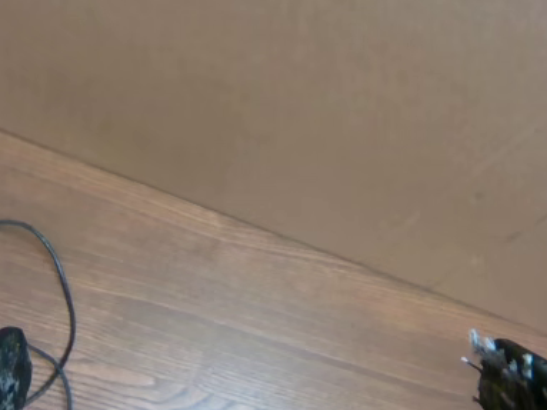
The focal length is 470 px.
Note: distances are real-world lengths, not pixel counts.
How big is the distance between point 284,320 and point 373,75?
359 mm

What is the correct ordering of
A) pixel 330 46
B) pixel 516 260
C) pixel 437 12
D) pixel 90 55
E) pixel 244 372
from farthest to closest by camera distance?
pixel 516 260
pixel 244 372
pixel 90 55
pixel 330 46
pixel 437 12

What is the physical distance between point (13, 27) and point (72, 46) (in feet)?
0.217

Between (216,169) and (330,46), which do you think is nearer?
(330,46)

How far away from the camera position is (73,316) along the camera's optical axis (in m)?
0.548

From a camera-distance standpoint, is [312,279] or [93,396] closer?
[93,396]

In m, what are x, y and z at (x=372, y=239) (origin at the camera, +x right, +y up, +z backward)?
(0.149, -0.052, -0.709)

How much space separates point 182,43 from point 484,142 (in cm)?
35.2

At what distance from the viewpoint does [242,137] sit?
0.580 metres

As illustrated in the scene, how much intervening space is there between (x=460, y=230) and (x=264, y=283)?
0.288 metres

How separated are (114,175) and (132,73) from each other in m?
0.194

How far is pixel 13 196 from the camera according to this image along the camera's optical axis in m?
0.594

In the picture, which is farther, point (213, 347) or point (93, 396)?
point (213, 347)

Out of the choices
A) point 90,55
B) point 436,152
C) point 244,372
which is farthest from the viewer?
point 244,372

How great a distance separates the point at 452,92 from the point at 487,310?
0.497 meters

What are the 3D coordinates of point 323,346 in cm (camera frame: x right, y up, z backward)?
(7.0, -20.0, -66.4)

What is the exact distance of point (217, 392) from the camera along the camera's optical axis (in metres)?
0.572

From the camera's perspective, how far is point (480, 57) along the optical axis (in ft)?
1.457

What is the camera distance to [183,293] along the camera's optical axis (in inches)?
24.42

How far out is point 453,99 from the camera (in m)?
0.486

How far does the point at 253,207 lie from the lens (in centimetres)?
69.1

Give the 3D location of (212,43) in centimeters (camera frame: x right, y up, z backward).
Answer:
(-6.4, 16.8, -47.7)

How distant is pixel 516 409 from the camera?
8.5 centimetres
